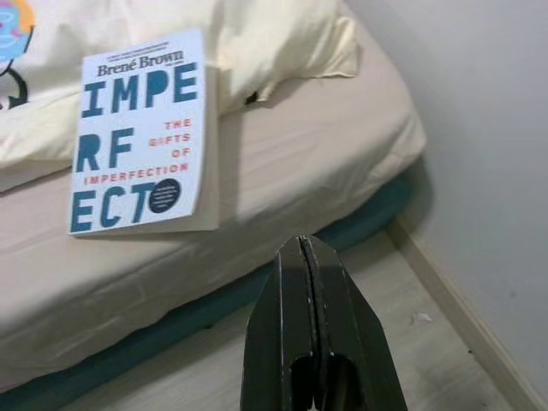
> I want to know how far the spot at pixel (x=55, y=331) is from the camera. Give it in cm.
The spot at pixel (x=55, y=331) sits about 34.2 centimeters away.
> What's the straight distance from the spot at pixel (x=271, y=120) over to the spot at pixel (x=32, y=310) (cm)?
Close to 30.1 centimeters.
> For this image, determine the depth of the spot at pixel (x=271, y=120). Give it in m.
Roughly 0.405 meters.
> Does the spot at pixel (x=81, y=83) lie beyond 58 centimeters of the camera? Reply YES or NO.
NO
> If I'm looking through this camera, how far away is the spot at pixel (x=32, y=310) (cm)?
Somewhere near 30.5 centimeters.
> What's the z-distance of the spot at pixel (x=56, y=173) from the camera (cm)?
It's roughly 35.0 centimeters from the lens.
